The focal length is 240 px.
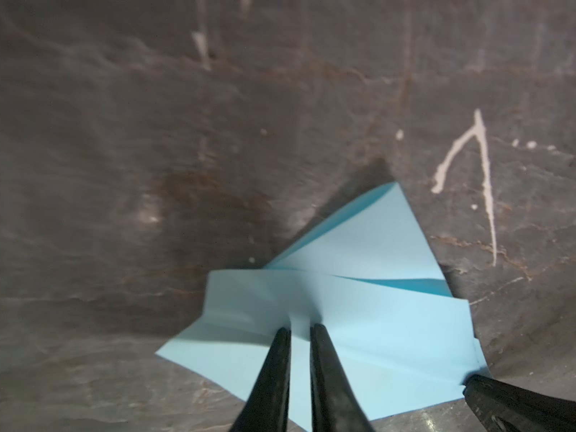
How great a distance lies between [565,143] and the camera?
0.255ft

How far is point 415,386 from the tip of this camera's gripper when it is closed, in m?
0.09

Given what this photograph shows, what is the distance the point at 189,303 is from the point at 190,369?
0.03 m

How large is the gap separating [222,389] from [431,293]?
9.6cm

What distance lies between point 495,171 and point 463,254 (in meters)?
0.03

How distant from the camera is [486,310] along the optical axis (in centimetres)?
11.8

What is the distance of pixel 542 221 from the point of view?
0.10m

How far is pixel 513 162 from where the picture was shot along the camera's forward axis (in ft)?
0.26

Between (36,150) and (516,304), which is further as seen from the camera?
(516,304)

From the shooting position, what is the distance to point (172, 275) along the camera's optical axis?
75 mm

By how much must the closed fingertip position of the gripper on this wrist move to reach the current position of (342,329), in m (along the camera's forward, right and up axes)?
(0.004, 0.018, 0.003)

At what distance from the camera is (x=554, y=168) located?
0.08 m

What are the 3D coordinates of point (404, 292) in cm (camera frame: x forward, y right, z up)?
(9.5, 4.7, -2.8)

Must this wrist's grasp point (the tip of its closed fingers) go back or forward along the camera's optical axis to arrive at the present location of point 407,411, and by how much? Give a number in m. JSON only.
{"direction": "forward", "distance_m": 0.057}

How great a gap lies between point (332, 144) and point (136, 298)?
0.238 feet

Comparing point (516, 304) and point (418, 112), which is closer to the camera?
point (418, 112)

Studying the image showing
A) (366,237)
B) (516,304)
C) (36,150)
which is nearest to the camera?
(36,150)

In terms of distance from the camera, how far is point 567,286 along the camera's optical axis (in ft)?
0.40

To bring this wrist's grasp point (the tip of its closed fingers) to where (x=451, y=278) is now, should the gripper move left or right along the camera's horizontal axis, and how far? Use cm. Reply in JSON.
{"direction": "right", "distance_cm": 6.6}

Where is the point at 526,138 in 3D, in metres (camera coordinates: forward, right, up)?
(0.074, 0.079, 0.024)

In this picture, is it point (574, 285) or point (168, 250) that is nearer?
point (168, 250)

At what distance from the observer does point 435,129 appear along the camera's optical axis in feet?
0.22

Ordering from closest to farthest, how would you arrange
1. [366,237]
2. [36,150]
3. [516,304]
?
[36,150] < [366,237] < [516,304]

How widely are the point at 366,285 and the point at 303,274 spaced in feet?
0.09

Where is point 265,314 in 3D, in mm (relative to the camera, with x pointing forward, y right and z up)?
(88, -8, -32)

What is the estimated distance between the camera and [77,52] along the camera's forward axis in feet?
0.15

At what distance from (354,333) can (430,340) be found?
0.04 meters
